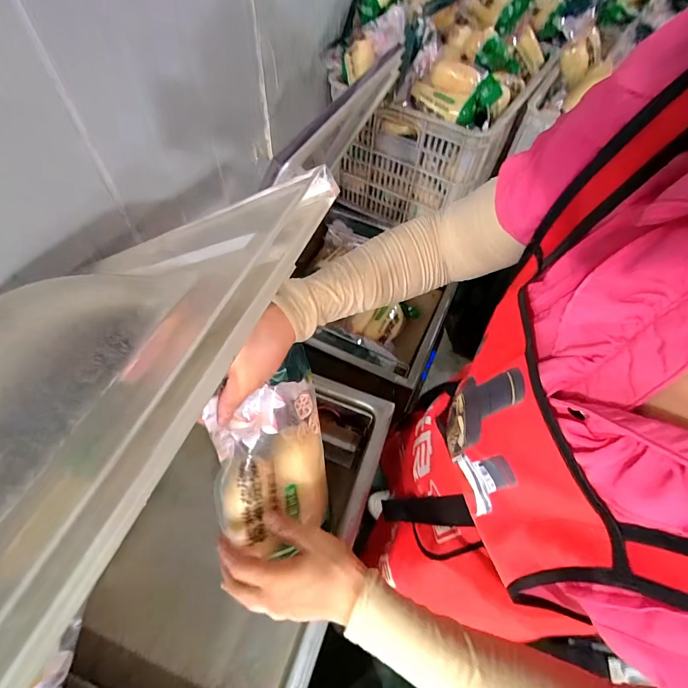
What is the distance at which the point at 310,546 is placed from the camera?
1.118 ft

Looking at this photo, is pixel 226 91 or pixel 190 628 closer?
pixel 190 628

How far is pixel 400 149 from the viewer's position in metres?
0.867

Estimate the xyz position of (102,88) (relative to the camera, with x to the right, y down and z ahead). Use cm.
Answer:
(-35.4, -37.5, 54.7)

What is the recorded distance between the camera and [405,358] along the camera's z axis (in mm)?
859

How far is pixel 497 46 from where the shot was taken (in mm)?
789

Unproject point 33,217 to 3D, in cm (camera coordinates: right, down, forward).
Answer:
(-42.1, -17.2, 50.5)

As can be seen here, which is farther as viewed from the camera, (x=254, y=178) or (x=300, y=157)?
(x=254, y=178)

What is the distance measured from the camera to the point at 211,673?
40.4cm

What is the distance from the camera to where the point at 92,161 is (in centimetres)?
53.6

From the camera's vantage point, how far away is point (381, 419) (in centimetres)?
49.3

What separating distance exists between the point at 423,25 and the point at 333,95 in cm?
22.8

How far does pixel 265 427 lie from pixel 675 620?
309 millimetres

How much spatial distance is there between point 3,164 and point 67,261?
0.483 feet

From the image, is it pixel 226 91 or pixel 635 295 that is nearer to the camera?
pixel 635 295

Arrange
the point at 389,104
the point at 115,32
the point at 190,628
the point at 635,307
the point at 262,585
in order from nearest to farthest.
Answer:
the point at 635,307 → the point at 262,585 → the point at 190,628 → the point at 115,32 → the point at 389,104

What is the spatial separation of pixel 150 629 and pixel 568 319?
51.5 cm

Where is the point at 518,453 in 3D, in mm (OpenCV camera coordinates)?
(117, 73, 249)

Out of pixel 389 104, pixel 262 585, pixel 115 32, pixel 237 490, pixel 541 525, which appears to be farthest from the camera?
pixel 389 104

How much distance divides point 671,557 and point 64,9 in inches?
31.69

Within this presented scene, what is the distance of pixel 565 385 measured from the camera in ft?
0.748

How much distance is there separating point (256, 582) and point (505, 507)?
0.224 m

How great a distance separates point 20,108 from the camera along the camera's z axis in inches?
17.23
